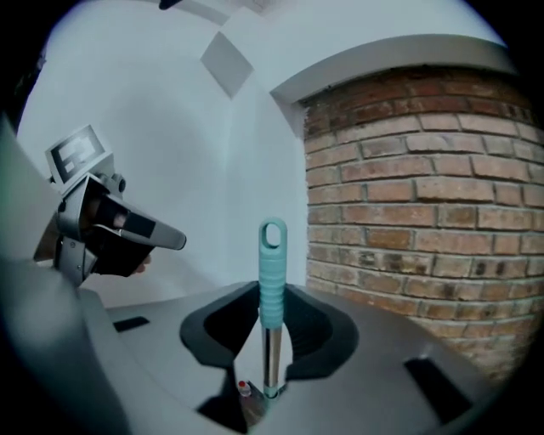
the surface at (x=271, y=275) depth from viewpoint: 10.3 cm
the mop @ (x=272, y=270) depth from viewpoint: 10.3 cm
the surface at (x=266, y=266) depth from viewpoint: 10.3 cm
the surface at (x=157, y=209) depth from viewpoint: 25.5 cm
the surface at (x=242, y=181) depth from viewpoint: 32.0 cm
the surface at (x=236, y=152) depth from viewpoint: 34.0 cm
